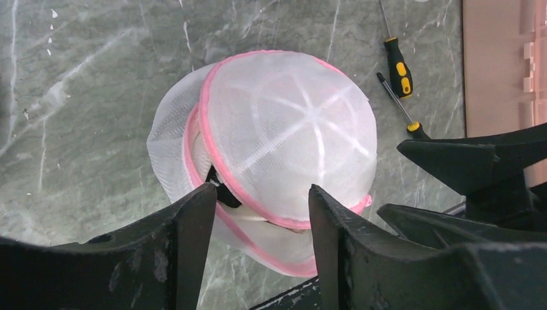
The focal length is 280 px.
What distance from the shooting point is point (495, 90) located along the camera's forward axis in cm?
43.0

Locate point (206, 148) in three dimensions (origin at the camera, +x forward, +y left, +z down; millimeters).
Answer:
(175, 41, -5)

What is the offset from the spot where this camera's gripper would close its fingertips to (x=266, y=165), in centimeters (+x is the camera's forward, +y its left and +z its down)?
(3.2, -0.2, -1.2)

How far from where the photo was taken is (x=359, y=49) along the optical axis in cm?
36.8

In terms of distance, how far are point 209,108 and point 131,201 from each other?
0.137m

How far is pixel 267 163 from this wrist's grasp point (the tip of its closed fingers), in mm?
35

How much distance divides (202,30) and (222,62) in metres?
0.088

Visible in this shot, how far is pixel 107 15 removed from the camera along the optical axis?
23.4 centimetres

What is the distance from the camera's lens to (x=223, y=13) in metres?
0.280

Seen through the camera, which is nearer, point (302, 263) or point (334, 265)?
point (334, 265)

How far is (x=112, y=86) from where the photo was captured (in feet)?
0.788

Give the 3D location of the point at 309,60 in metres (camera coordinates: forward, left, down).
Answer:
(0.232, -0.030, -0.080)

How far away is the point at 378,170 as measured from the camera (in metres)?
0.403

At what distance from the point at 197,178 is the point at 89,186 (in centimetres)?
12.3

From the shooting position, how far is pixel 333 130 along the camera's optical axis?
206mm

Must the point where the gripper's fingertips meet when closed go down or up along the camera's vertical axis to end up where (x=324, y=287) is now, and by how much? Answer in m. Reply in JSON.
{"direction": "down", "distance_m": 0.030}

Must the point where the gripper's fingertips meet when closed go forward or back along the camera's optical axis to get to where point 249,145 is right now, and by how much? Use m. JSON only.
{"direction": "forward", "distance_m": 0.030}

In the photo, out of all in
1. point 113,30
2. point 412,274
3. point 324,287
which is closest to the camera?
point 412,274

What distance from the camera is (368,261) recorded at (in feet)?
0.180

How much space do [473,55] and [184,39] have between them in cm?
46.2

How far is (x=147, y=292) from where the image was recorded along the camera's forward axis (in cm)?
6.8

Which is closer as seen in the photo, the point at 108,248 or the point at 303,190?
the point at 108,248

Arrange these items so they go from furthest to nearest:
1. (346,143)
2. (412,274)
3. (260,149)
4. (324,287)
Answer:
(346,143)
(260,149)
(324,287)
(412,274)

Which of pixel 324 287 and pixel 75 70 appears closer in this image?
pixel 324 287

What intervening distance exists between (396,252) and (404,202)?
0.419 m

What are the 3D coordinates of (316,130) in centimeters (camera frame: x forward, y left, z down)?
(19.9, -3.1, -1.9)

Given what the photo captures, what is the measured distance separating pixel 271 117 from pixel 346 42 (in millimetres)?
227
